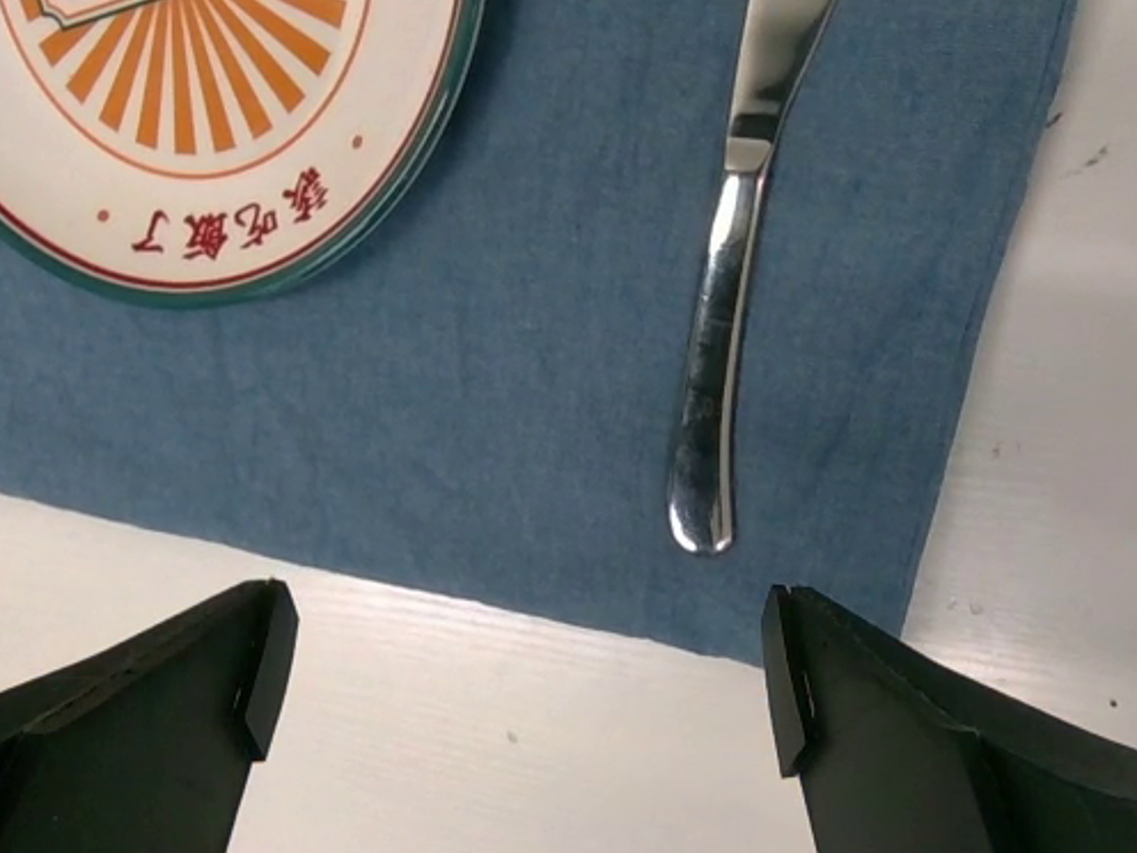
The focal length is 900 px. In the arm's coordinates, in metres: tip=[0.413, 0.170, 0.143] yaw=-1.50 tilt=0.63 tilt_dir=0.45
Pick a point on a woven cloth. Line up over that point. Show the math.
Woven cloth: at (493, 381)
Spot straight below the gripper: (652, 440)
Gap right in the picture ≈ -0.048 m
Gap up in the picture ≈ 0.014 m
Picture right, in the arm's axes = (cos(yaw), sin(yaw)) = (cos(-1.50), sin(-1.50)) = (0.071, -0.997)
Picture up, in the arm's axes = (-sin(yaw), cos(yaw)) = (0.997, 0.071)
Move = gap right × picture right + gap up × picture up = -0.048 × (0.071, -0.997) + 0.014 × (0.997, 0.071) = (0.011, 0.049) m
New position = tip + move = (0.413, 0.170) + (0.011, 0.049) = (0.424, 0.219) m
Distance to move = √(0.011² + 0.049²) = 0.050 m
Lined up before moving (within 0.02 m)? 0.050 ≥ 0.02, so no
